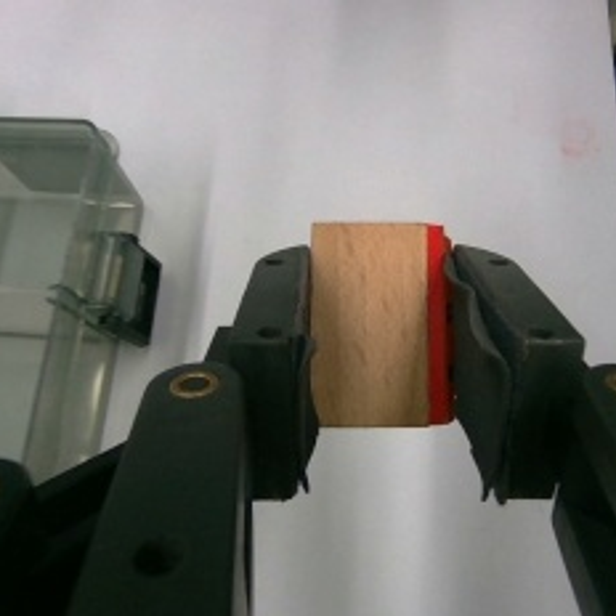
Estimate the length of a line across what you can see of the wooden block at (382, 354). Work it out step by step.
Real size ≈ 3.1 cm
Opposite edges: (382, 224), (382, 426)
Apparent size = 426 - 224 = 202 px
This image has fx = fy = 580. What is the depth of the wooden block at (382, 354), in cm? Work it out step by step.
Distance = focal length · real size / apparent size = 580 · 3.1 / 202 = 8.9 cm
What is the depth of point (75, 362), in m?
0.146
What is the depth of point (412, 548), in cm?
15.9
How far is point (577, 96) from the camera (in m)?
0.202
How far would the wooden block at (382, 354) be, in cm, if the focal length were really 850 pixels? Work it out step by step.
Distance = focal length · real size / apparent size = 850 · 3.1 / 202 = 13.0 cm
